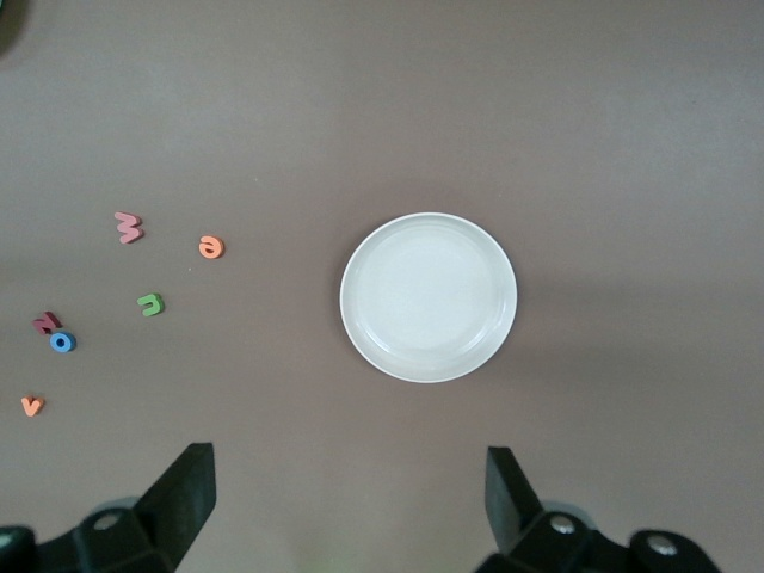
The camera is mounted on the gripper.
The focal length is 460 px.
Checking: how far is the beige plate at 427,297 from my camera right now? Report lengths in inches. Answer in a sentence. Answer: It's 21.2 in away.
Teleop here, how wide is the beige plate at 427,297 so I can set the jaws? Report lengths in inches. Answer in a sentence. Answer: I'd say 7.9 in.
